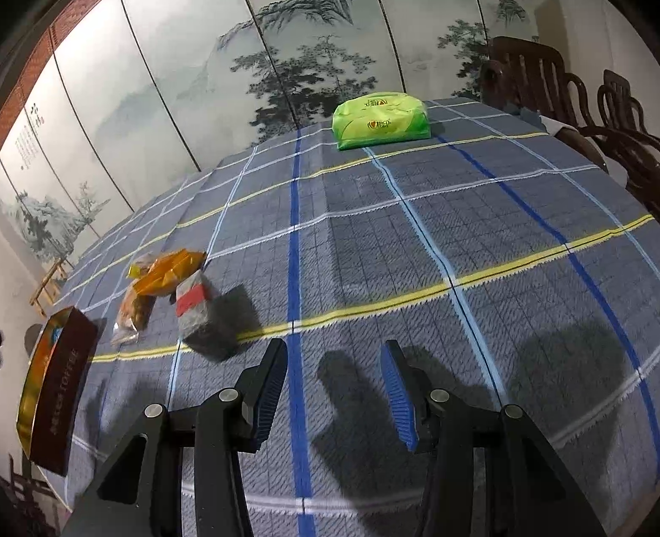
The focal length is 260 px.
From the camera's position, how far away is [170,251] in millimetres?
307

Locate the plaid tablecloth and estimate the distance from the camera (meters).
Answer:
[458,228], 0.184 meters

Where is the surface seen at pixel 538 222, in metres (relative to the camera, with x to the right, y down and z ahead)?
(0.173, -0.040, 0.162)

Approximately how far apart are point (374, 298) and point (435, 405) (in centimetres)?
9.8

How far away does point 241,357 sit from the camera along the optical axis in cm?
16.0

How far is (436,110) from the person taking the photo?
0.42 m

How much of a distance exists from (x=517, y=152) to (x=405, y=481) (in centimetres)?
35.6

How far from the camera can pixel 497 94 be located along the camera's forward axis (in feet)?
2.61

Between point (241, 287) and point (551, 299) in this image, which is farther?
point (241, 287)

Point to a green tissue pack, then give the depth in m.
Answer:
(380,119), 0.310 m

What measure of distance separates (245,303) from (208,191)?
326mm

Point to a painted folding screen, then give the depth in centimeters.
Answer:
(247, 76), 78.4 centimeters

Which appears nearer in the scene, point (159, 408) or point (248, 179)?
point (159, 408)

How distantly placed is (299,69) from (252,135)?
0.35m

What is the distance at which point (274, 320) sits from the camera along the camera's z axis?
0.572ft

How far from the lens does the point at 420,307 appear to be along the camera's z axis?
0.488 ft

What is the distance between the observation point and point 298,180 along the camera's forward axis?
0.32 meters

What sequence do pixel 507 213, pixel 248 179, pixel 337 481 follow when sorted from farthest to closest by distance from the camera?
pixel 248 179, pixel 507 213, pixel 337 481

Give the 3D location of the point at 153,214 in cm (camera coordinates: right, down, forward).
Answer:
(-39.6, -12.5, 47.9)

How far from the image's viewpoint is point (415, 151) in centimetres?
29.7
